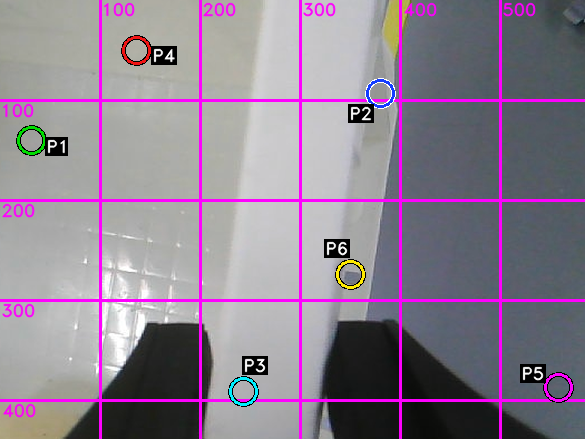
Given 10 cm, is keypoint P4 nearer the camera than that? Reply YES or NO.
NO

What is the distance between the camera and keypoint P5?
About 109.7 cm

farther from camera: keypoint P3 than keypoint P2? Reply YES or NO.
NO

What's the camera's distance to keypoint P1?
About 33.8 cm

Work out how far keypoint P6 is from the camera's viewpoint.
About 25.2 cm

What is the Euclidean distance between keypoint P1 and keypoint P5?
About 108.1 cm

